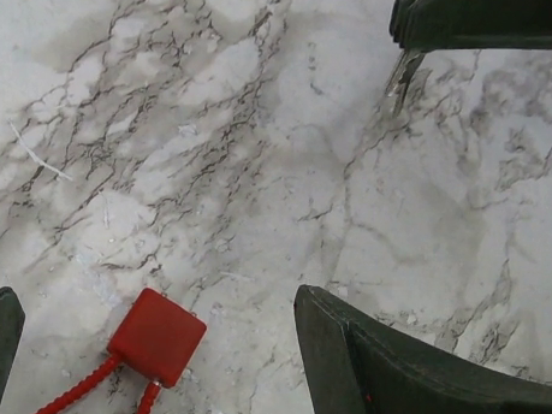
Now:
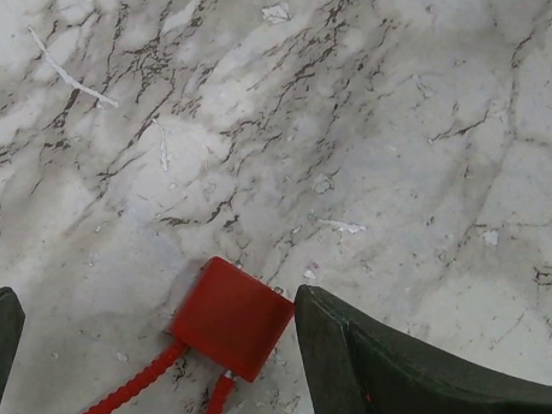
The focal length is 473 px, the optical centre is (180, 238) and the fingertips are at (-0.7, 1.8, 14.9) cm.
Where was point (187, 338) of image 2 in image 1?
[124, 350]
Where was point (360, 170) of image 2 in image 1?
[248, 238]
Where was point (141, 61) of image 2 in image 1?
[91, 151]
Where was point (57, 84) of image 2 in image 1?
[27, 161]
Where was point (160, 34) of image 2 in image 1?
[106, 135]
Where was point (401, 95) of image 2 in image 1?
[274, 189]
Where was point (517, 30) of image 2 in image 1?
[345, 156]
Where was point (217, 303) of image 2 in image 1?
[149, 322]
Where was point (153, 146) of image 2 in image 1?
[98, 210]
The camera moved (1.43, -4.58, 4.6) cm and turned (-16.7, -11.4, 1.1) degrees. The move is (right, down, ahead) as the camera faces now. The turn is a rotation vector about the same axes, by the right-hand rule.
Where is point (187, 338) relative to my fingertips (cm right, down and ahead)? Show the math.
Match in image 1: (124, 350)
Lens distortion: small
With the camera's turn undone = (124, 350) rotated by (16.7, 11.4, -1.1) degrees = (220, 210)
Parallax in y = 210 - 338 = -128 px
Pixels from centre = 210 - 238 = -28 px
Depth = (focal length · move down - pixels from centre · move ahead) / parallax = (473 · (-4.58) - (-28) · 4.6) / (-128) = (-2166.34 - (-128.8)) / (-128) = -2037.54 / (-128) = 15.9 cm
Right of the camera = (x - centre x) · depth / focal length = (187 - 180) · 15.9 / 473 = 0.2 cm
Down from the camera = (y - centre y) · depth / focal length = (338 - 238) · 15.9 / 473 = 3.4 cm
Offset = (right, down, depth) - fingertips = (0.2, 3.4, 15.9) - (-0.7, 1.8, 14.9) = (0.9, 1.6, 1.0) cm
Between the fingers? maybe
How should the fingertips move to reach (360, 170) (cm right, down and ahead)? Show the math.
Match in image 1: (248, 238)
Lens distortion: small
With the camera's turn undone = (248, 238) rotated by (16.7, 11.4, -1.1) degrees = (353, 89)
Parallax in y = 89 - 170 = -81 px
Pixels from centre = 89 - 238 = -149 px
Depth = (focal length · move down - pixels from centre · move ahead) / parallax = (473 · (-4.58) - (-149) · 4.6) / (-81) = (-2166.34 - (-685.4)) / (-81) = -1480.94 / (-81) = 18.3 cm
Right of the camera = (x - centre x) · depth / focal length = (360 - 180) · 18.3 / 473 = 7.0 cm
Down from the camera = (y - centre y) · depth / focal length = (170 - 238) · 18.3 / 473 = -2.6 cm
Offset = (right, down, depth) - fingertips = (7.0, -2.6, 18.3) - (-0.7, 1.8, 14.9) = (7.7, -4.4, 3.4) cm
Between the fingers? no
